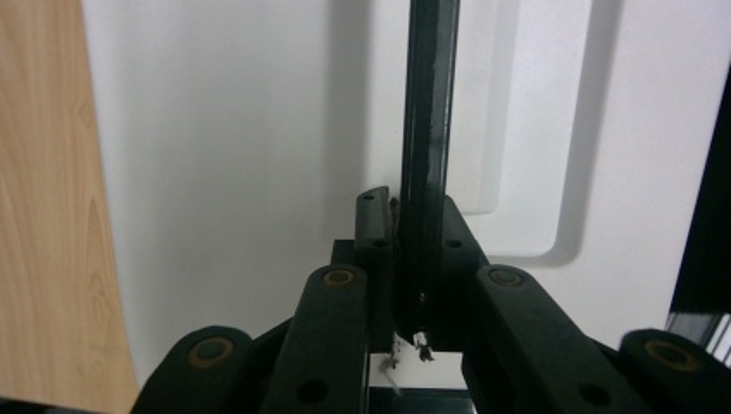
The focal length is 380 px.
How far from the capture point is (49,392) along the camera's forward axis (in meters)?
0.392

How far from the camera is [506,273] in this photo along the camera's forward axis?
7.7 centimetres

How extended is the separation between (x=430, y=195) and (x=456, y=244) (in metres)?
0.016

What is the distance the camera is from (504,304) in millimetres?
67

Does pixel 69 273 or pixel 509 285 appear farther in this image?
pixel 69 273

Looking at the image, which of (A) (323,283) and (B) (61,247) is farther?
(B) (61,247)

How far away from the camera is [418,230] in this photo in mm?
80

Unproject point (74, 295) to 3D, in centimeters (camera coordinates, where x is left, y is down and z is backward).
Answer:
(28.3, 8.6, -36.1)

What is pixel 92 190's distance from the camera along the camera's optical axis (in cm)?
33.1

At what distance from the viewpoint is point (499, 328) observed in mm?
64

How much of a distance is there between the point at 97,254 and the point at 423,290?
37.7cm

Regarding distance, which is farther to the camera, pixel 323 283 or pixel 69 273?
pixel 69 273

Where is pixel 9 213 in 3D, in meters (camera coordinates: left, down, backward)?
(0.324, 0.005, -0.338)

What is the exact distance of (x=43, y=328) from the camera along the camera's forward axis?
372 millimetres

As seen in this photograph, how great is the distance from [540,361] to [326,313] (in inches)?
1.35

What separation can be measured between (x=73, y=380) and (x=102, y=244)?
0.534 ft

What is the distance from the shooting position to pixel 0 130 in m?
0.318
